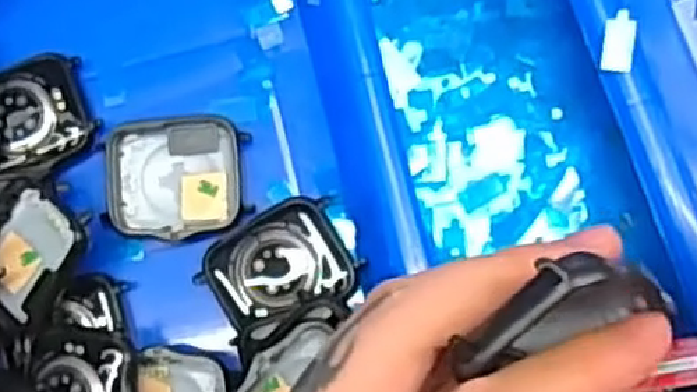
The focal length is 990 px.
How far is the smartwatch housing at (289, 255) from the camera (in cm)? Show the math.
Edges: (218, 305), (341, 235)
True size: about 4.5 cm
Apparent size = sqrt((341 - 218)^2 + (305 - 235)^2) = 142 px
Distance = focal length * true size / apparent size = 990 * 4.5 / 142 = 31.4 cm
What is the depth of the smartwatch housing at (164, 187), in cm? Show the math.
Edges: (105, 178), (242, 178)
True size: about 4.4 cm
Apparent size = 242 - 105 = 137 px
Distance = focal length * true size / apparent size = 990 * 4.4 / 137 = 31.8 cm
